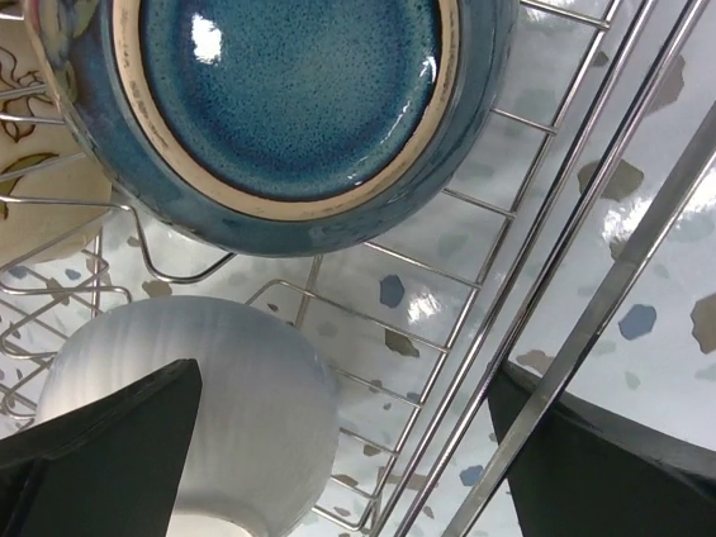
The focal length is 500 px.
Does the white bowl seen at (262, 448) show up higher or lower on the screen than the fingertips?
Lower.
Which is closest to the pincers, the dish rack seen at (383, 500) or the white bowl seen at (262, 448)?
The white bowl.
